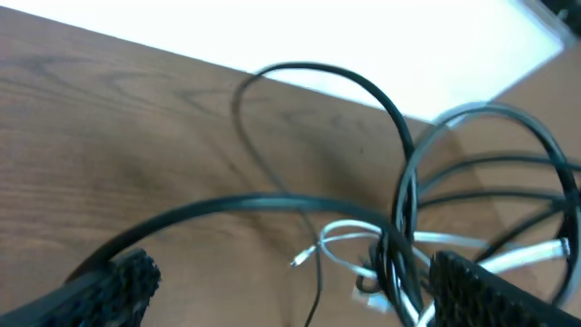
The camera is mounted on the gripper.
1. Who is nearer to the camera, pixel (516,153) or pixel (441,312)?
Looks like pixel (441,312).
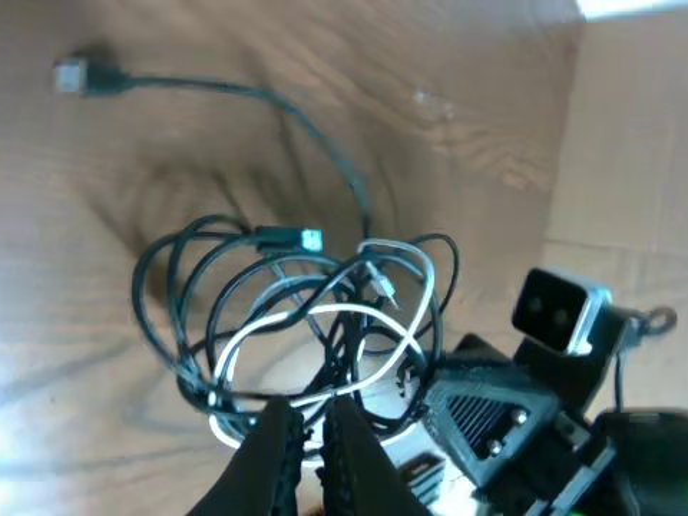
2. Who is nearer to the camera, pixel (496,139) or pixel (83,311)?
Looks like pixel (83,311).
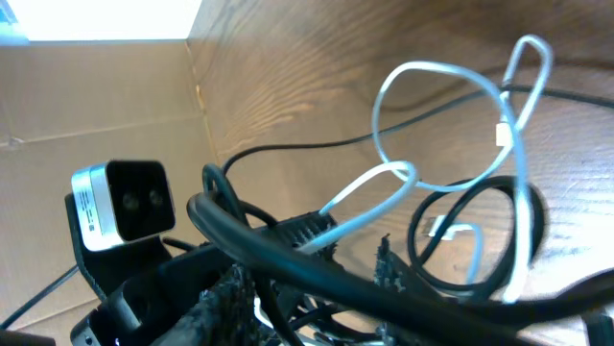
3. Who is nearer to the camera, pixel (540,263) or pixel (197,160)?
Looks like pixel (540,263).
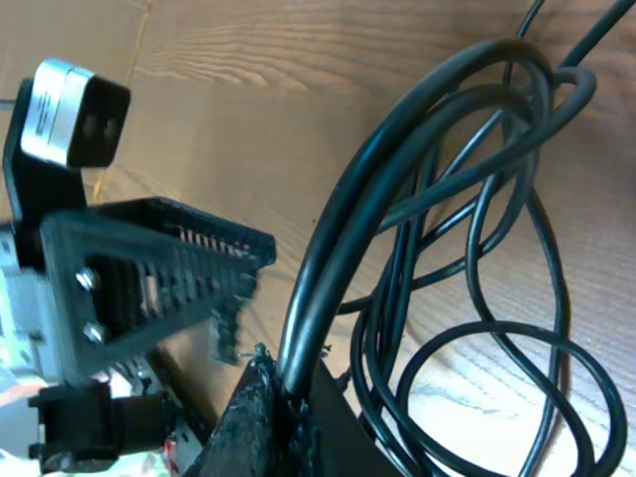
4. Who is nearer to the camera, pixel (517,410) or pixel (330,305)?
Looks like pixel (330,305).
